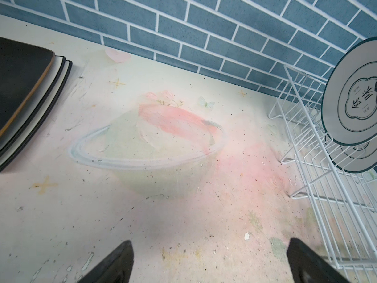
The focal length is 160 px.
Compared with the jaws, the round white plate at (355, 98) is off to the right.
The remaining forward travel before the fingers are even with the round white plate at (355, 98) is 9.5 in.
